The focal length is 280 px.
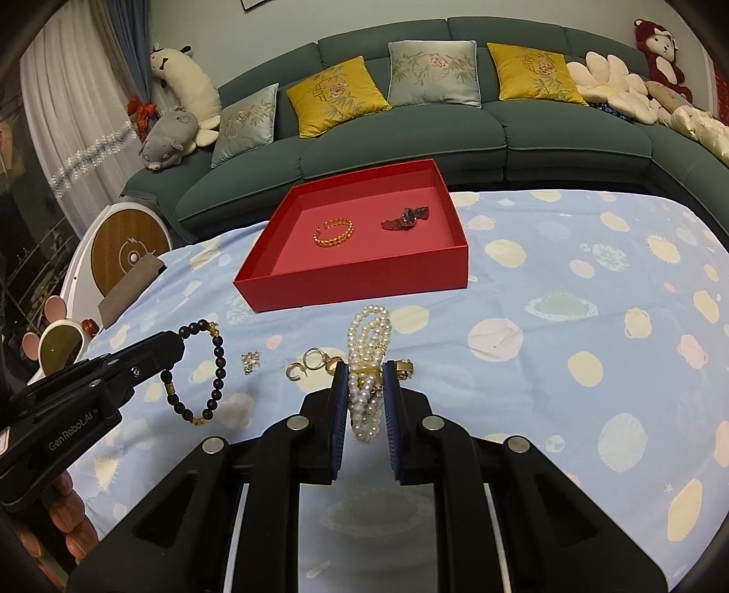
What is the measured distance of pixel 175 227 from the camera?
3.685ft

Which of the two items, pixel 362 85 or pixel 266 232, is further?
pixel 362 85

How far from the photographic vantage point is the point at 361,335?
13.2 centimetres

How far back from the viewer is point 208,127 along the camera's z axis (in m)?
1.22

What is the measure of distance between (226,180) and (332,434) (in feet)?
3.88

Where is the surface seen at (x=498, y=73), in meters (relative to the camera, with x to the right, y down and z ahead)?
(0.597, -0.990, 0.848)

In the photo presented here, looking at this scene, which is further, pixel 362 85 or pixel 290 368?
pixel 362 85

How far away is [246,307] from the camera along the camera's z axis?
32.2cm

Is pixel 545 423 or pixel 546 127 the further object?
pixel 546 127

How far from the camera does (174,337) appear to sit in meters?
0.13

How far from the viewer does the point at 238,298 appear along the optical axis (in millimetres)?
339

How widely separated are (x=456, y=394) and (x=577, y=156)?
94.1cm

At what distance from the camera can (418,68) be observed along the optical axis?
896 millimetres

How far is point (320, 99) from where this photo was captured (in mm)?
1015

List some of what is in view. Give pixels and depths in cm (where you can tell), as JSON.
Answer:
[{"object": "red tray", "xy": [355, 285], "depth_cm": 26.4}, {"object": "pearl bracelet", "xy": [366, 360]}, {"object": "dark watch", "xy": [406, 218], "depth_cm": 34.0}, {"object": "small mirror", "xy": [59, 348]}, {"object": "dark bead bracelet", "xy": [214, 374]}, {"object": "gold bracelet", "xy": [333, 232]}]

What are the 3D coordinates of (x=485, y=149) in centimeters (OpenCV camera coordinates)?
(37.8, -45.7, 73.2)

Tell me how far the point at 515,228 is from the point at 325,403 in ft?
1.01

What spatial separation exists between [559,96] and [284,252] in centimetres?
124.9
